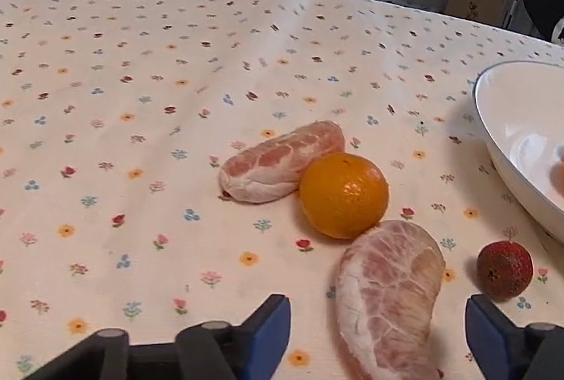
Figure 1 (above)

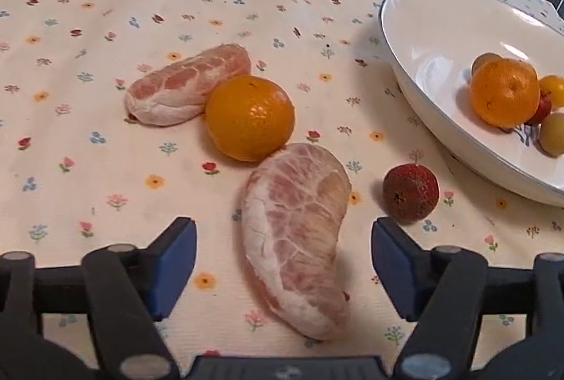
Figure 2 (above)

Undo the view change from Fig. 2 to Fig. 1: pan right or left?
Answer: Right.
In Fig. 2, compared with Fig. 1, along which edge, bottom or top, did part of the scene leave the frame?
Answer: Top.
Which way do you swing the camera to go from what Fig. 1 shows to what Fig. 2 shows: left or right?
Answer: Right.
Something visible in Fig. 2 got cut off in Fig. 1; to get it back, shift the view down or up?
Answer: Down.
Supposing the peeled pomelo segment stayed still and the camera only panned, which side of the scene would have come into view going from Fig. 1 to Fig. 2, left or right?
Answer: Right.
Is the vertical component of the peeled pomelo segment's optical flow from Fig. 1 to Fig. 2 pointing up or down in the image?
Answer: Up.
